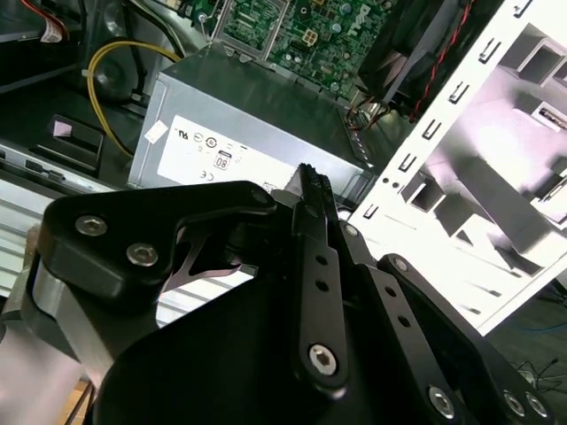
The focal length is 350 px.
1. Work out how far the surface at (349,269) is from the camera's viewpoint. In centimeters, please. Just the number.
10.7
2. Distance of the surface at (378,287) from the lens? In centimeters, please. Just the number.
9.2
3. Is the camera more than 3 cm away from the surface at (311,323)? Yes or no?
Yes
